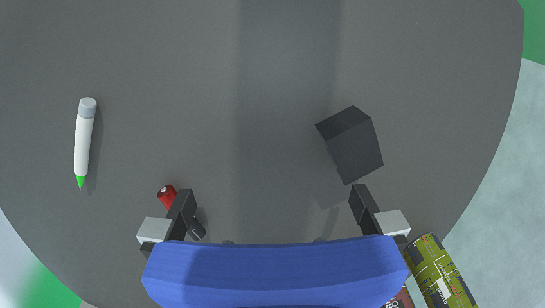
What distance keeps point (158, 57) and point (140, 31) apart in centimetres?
2.1

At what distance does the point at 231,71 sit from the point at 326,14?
6.0cm

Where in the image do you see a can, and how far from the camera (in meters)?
(437, 274), 0.145 meters

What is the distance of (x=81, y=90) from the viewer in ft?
0.308

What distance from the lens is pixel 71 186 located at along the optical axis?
13.3 centimetres

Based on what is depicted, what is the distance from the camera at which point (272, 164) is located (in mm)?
132

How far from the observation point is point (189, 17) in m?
0.085

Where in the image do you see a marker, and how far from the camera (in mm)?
(83, 137), 100 mm

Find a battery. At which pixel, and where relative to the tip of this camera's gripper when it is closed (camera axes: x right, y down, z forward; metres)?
(167, 201), offset (-0.073, 0.007, 0.005)

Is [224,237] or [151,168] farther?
[224,237]

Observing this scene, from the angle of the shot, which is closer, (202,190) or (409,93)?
(409,93)

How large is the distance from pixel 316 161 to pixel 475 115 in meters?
0.165

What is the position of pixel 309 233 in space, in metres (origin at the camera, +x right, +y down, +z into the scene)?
(0.033, 0.070, 0.169)

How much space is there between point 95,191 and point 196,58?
0.513ft

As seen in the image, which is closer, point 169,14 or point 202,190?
point 169,14

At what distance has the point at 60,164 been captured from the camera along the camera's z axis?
0.121 m

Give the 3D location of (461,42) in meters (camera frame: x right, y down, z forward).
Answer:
(0.144, -0.085, 0.090)

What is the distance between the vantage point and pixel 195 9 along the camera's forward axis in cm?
8.3

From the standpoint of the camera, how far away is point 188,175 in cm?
13.3

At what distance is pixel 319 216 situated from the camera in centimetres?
15.9

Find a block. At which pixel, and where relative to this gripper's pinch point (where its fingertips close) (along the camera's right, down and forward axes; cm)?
(351, 143), offset (4.1, -3.1, -2.0)
